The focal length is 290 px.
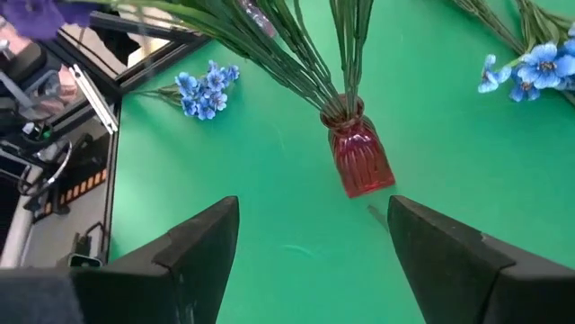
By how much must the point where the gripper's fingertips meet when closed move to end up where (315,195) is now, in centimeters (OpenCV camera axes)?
(2.3, 2.2, 22.6)

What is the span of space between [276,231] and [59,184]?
2.441 meters

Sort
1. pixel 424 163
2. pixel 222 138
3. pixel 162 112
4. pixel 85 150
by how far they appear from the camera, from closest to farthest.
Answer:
pixel 424 163 < pixel 222 138 < pixel 162 112 < pixel 85 150

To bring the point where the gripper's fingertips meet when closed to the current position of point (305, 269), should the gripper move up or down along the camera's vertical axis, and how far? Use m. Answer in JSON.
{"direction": "down", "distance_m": 0.093}

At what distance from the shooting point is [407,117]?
34.2cm

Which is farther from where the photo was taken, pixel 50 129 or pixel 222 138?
pixel 50 129

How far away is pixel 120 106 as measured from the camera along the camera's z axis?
0.644 metres

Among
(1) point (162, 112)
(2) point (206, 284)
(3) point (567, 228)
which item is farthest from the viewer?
(1) point (162, 112)

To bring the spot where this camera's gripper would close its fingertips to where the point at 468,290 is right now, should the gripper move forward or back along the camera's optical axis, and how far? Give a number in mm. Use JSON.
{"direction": "back", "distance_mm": 42}

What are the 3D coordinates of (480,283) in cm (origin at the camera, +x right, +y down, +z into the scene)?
(4.3, 2.7, 6.4)

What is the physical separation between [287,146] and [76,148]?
2326 mm

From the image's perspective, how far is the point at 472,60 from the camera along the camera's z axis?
1.139 ft

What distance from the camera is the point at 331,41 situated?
1.540ft

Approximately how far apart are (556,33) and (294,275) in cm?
34.8

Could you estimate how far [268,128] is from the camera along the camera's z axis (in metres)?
0.425

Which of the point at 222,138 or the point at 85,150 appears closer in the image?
the point at 222,138

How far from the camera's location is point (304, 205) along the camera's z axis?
335 millimetres

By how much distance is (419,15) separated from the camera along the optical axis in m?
0.424

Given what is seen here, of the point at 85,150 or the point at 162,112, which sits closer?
the point at 162,112

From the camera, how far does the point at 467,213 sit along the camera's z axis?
26.3 cm

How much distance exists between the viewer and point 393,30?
0.430 m

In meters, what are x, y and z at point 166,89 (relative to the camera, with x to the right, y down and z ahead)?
(-0.238, -0.139, 0.575)

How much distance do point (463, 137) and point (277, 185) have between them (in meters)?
0.213

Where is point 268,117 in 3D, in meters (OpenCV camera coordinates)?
(-0.027, -0.063, 0.436)

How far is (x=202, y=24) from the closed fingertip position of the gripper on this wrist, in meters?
0.123

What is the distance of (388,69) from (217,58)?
13.52 inches

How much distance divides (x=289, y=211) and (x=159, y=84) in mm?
457
